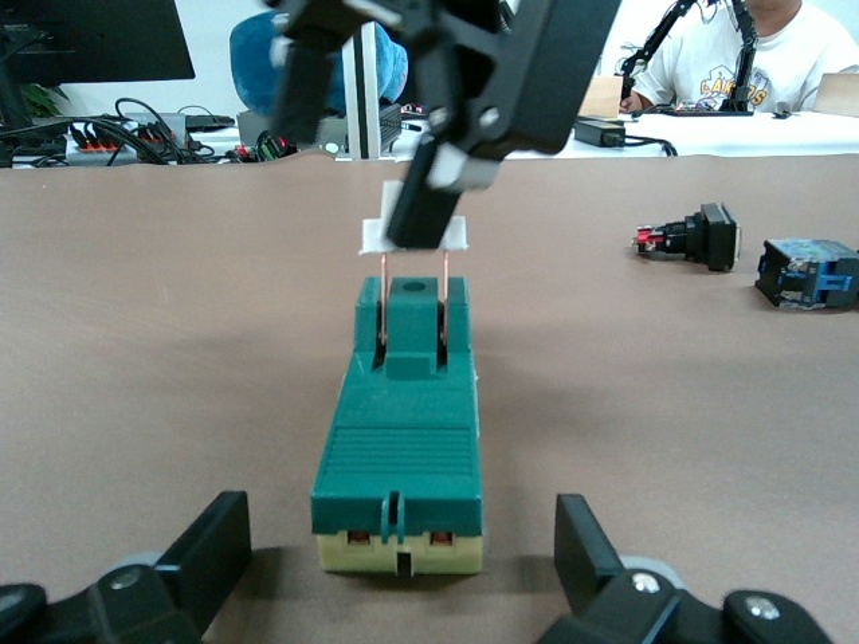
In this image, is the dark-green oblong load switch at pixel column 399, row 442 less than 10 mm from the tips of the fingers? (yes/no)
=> no
